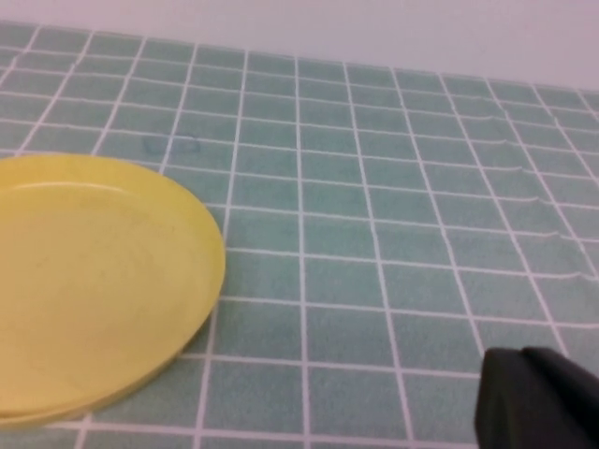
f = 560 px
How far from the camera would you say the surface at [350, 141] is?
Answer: 45.6 centimeters.
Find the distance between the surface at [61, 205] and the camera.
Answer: 34.8 centimeters.
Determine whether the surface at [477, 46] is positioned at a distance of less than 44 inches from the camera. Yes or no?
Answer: Yes.
